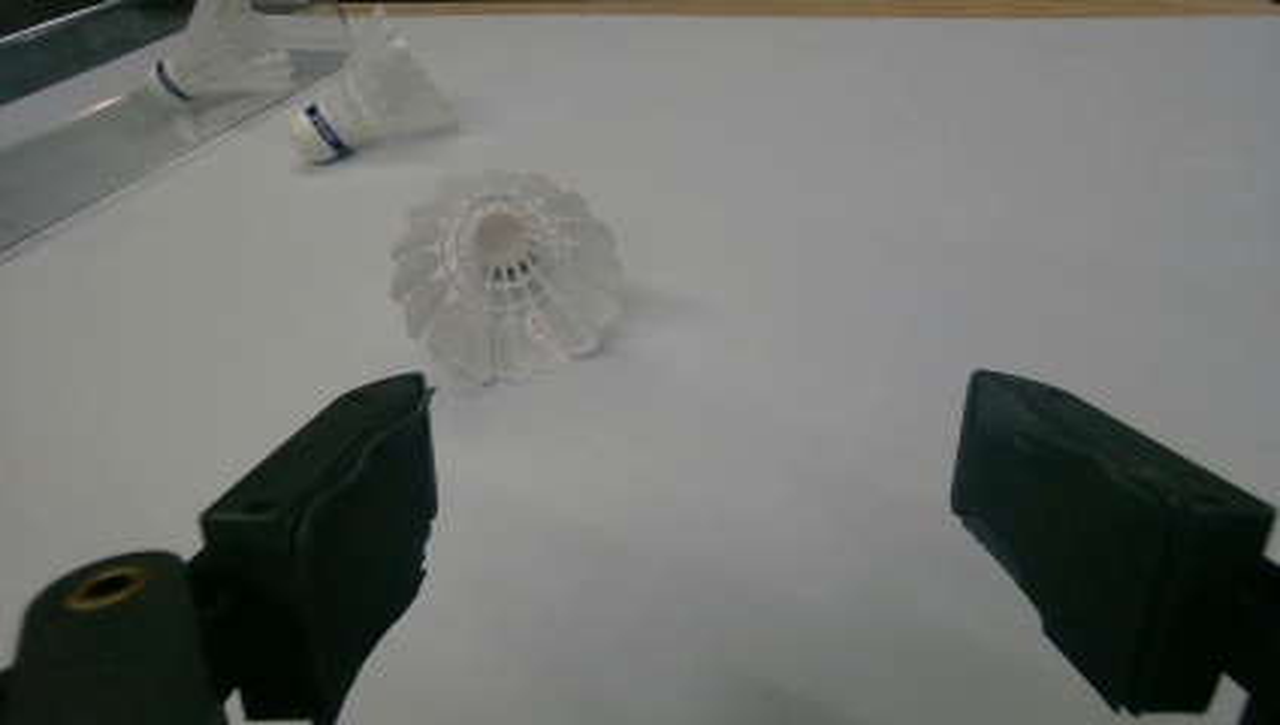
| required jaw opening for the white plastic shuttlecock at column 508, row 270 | 6 cm |
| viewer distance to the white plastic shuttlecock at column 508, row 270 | 19 cm |
